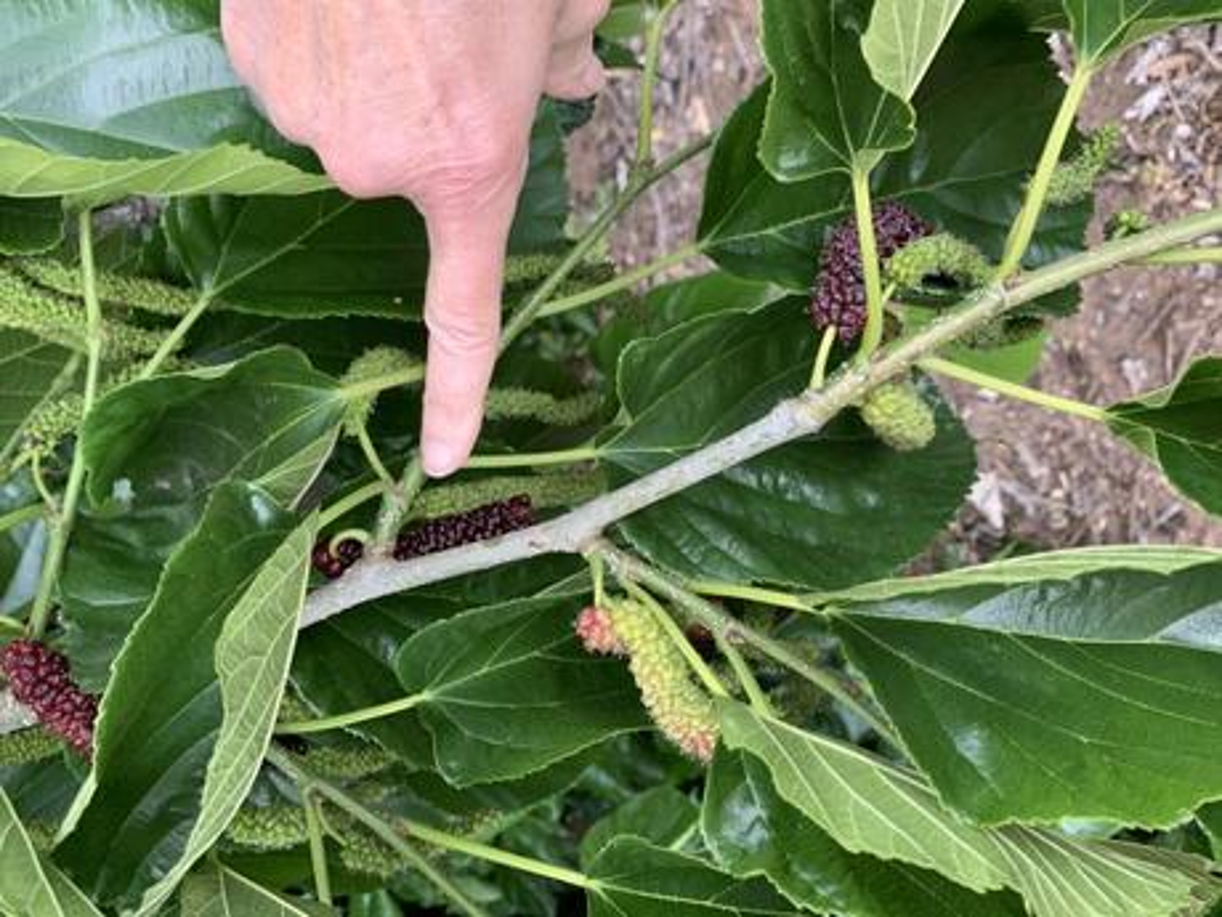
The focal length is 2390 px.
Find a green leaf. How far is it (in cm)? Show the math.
Pixel: (192, 697)
Opposite edges: (112, 899), (266, 495)
Apparent size = √((266 − 112)² + (899 − 495)²) = 432 px
True size ≈ 10.4 cm
Distance = focal length × true size / apparent size = 2390 × 10.4 / 432 = 57.5 cm
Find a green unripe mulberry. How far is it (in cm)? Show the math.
Pixel: (899, 415)
Opposite edges: (870, 394), (931, 439)
Apparent size = √((931 − 870)² + (439 − 394)²) = 76 px
True size ≈ 1.8 cm
Distance = focal length × true size / apparent size = 2390 × 1.8 / 76 = 56.6 cm
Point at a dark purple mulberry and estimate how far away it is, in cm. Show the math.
Pixel: (848, 267)
Opposite edges: (819, 328), (899, 203)
Apparent size = √((899 − 819)² + (328 − 203)²) = 148 px
True size ≈ 3.6 cm
Distance = focal length × true size / apparent size = 2390 × 3.6 / 148 = 58.1 cm
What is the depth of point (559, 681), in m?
0.62
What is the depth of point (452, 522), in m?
0.61
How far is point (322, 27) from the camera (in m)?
0.51
